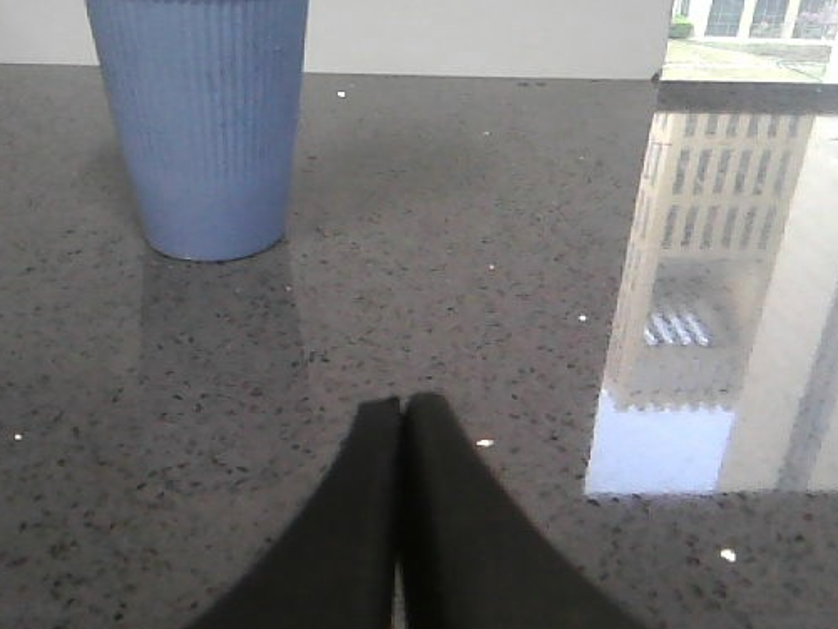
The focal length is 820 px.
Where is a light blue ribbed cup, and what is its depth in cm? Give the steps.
Pixel: (198, 25)
Opposite edges: (109, 100), (298, 106)
Size in the image = sqrt((298 - 109)^2 + (106 - 100)^2) = 189 px
True size ≈ 6.5 cm
Distance from the camera = focal length * true size / size in the image = 820 * 6.5 / 189 = 28.2 cm
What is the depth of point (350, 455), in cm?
9.0
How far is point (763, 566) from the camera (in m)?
0.20
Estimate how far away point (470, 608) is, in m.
0.06
